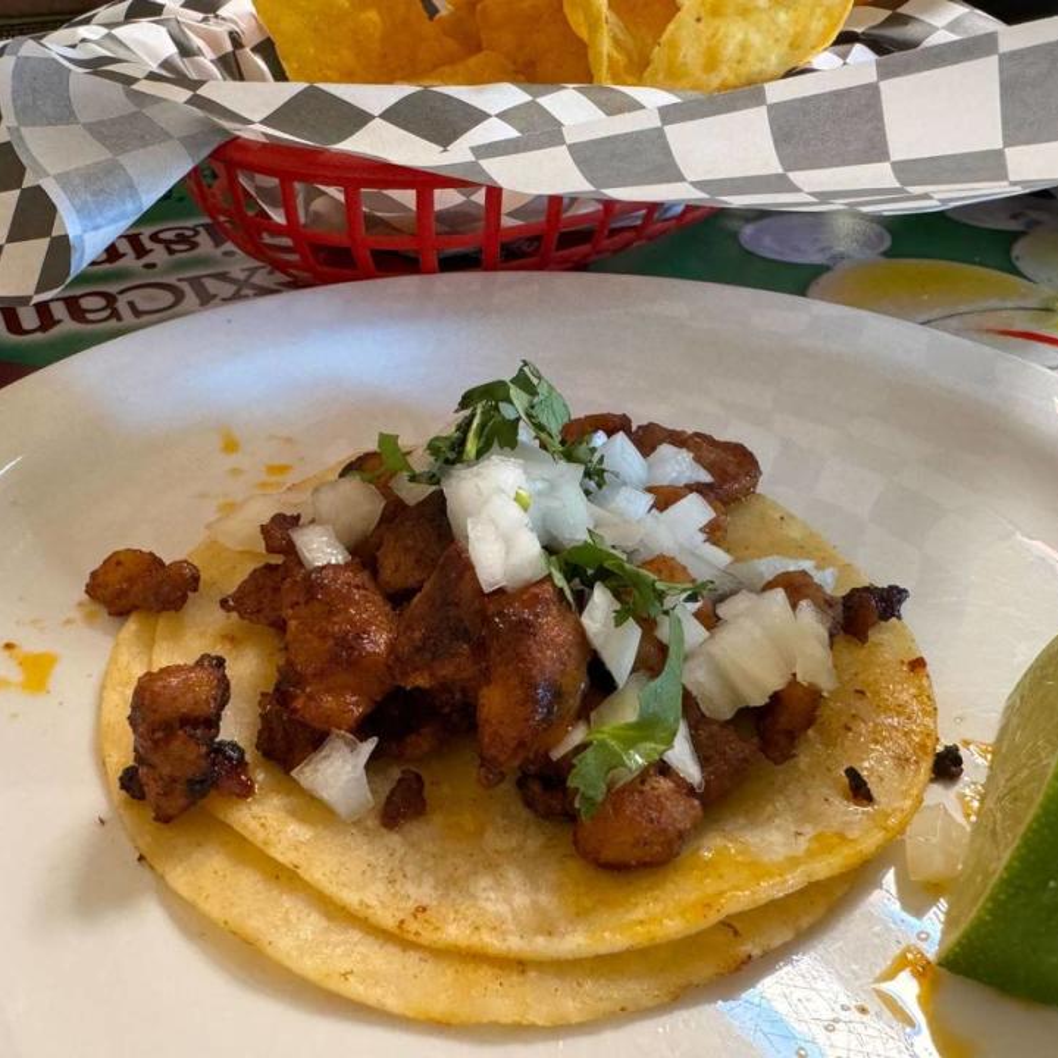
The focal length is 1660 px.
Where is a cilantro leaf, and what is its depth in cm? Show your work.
Location: (634, 732)
Edges: (578, 811), (682, 623)
Size in pixels = sqrt((682 - 578)^2 + (811 - 623)^2) = 215 px
Actual size ≈ 3.7 cm
Depth = focal length * actual size / size in pixels = 1660 * 3.7 / 215 = 28.6 cm
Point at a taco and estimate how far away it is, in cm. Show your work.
Location: (529, 688)
Edges: (112, 676), (935, 717)
Size in pixels = sqrt((935 - 112)^2 + (717 - 676)^2) = 824 px
Actual size ≈ 15.1 cm
Depth = focal length * actual size / size in pixels = 1660 * 15.1 / 824 = 30.4 cm
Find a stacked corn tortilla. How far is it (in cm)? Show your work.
Location: (506, 861)
Edges: (141, 850), (911, 814)
Size in pixels = sqrt((911 - 141)^2 + (850 - 814)^2) = 771 px
Actual size ≈ 13.5 cm
Depth = focal length * actual size / size in pixels = 1660 * 13.5 / 771 = 29.1 cm
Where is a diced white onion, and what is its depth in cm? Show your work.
Location: (758, 653)
Edges: (685, 685), (823, 623)
Size in pixels = sqrt((823 - 685)^2 + (685 - 623)^2) = 151 px
Actual size ≈ 2.8 cm
Depth = focal length * actual size / size in pixels = 1660 * 2.8 / 151 = 30.8 cm
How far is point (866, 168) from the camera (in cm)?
38.3
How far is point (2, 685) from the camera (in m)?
0.32
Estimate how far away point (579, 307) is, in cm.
40.6
